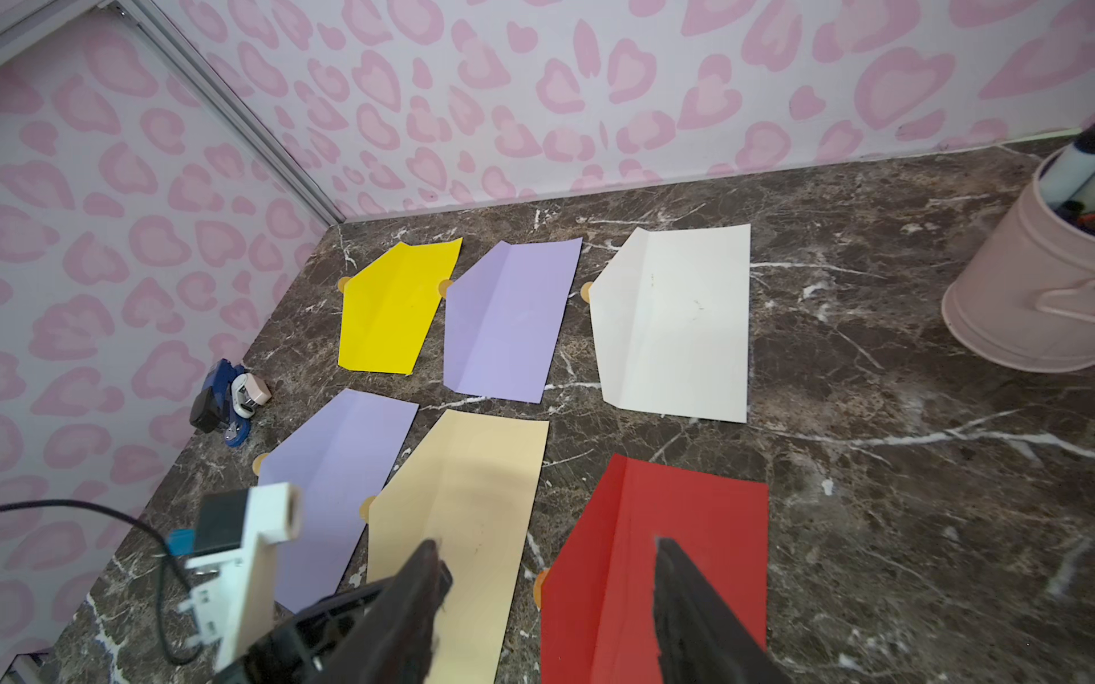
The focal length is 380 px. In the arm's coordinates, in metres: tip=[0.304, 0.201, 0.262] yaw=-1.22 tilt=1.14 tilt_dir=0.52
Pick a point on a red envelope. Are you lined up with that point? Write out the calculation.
Red envelope: at (698, 509)
Where the gripper would land, going straight down: (661, 624)
Error right in the image ≈ 0.042 m
Error up in the image ≈ 0.072 m
Image right, in the arm's axes = (cos(yaw), sin(yaw)) = (cos(-1.22), sin(-1.22)) = (0.344, -0.939)
Image up, in the arm's axes = (-sin(yaw), cos(yaw)) = (0.939, 0.344)
Move = error right * image right + error up * image up = 0.042 * (0.344, -0.939) + 0.072 * (0.939, 0.344) = (0.082, -0.015) m
Goal = tip + move = (0.304, 0.201) + (0.082, -0.015) = (0.386, 0.186) m
Length of the move = sqrt(0.082^2 + (-0.015)^2) = 0.083 m
Lined up (within 0.02 m)? 0.083 >= 0.02, so no
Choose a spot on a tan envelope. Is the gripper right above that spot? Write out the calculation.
Tan envelope: at (463, 509)
Where the gripper would land, going straight down: (661, 624)
Error right in the image ≈ -0.175 m
Error up in the image ≈ 0.089 m
Image right, in the arm's axes = (cos(yaw), sin(yaw)) = (cos(-1.22), sin(-1.22)) = (0.344, -0.939)
Image up, in the arm's axes = (-sin(yaw), cos(yaw)) = (0.939, 0.344)
Move = error right * image right + error up * image up = -0.175 * (0.344, -0.939) + 0.089 * (0.939, 0.344) = (0.023, 0.195) m
Goal = tip + move = (0.304, 0.201) + (0.023, 0.195) = (0.327, 0.396) m
Length of the move = sqrt(0.023^2 + 0.195^2) = 0.196 m
Lined up (within 0.02 m)? 0.196 >= 0.02, so no
